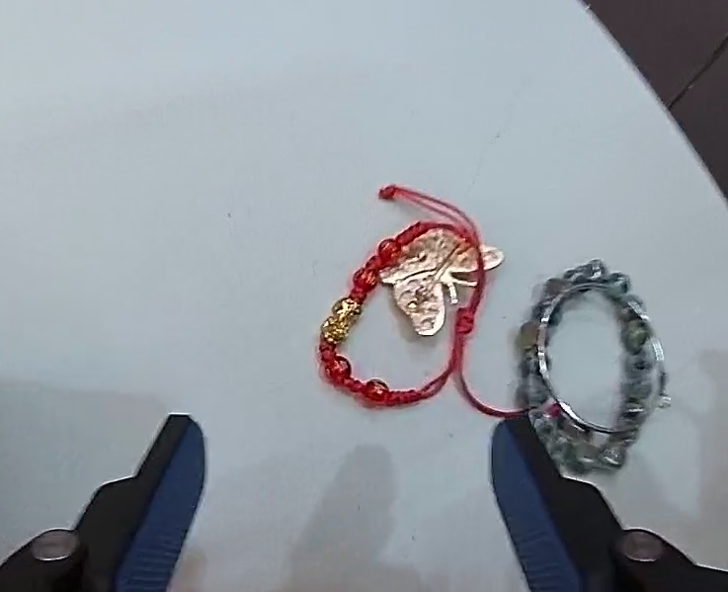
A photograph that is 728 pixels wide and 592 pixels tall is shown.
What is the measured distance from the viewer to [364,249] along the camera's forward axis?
0.19 metres

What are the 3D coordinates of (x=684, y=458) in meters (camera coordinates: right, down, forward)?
(0.112, 0.058, 0.188)

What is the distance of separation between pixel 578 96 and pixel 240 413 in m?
0.20

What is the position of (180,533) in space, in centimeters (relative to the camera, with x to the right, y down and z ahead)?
(-3.1, 4.1, 9.5)

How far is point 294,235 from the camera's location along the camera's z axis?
0.608 feet

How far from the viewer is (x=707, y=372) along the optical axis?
205 millimetres

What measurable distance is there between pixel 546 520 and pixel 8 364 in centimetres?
13.9

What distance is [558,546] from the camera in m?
0.08

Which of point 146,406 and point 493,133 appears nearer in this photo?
point 146,406

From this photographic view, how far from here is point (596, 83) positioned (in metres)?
0.26

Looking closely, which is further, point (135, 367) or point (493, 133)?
point (493, 133)

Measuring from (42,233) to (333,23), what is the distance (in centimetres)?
14.1

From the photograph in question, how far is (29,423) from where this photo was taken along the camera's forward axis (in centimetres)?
14.1

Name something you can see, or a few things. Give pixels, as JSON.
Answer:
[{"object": "thin silver bangle", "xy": [606, 363]}, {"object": "red cord bracelet", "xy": [394, 317]}]

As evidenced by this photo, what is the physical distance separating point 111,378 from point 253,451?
1.70 inches

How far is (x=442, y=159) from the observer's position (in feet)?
0.70

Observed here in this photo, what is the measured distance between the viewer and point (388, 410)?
0.17 metres

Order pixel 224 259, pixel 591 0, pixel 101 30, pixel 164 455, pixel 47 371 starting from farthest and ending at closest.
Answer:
pixel 591 0
pixel 101 30
pixel 224 259
pixel 47 371
pixel 164 455
